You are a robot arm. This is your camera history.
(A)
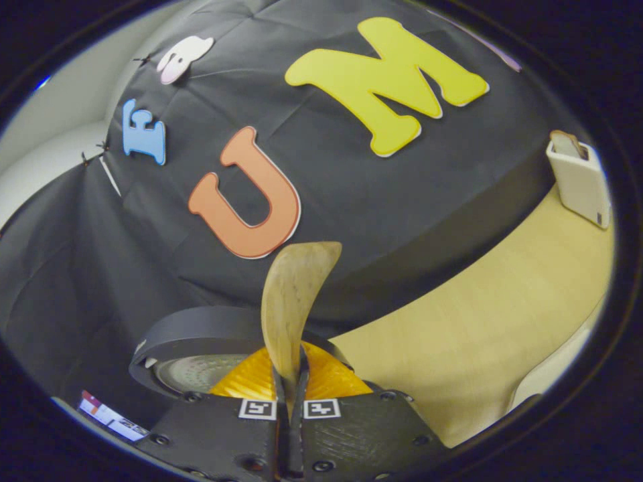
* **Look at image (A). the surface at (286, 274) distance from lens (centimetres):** 9.3
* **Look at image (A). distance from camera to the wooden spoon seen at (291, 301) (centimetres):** 9.3
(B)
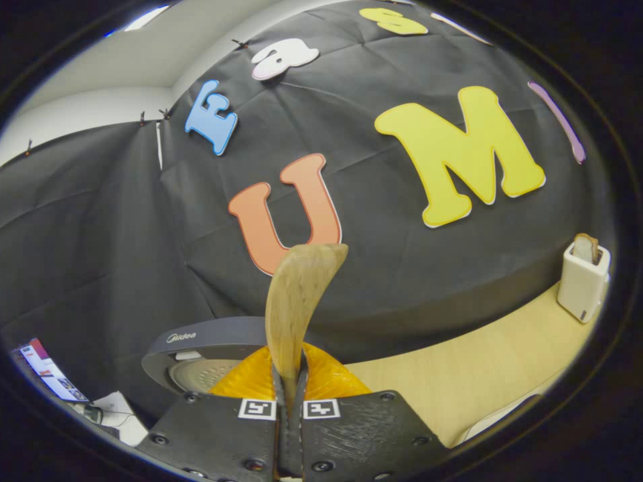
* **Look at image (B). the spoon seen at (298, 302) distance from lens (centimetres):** 9.5
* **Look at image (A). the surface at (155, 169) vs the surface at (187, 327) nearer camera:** surface at (187, 327)
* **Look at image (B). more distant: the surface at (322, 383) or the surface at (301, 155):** surface at (301, 155)
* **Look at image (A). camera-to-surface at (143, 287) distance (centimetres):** 59.7
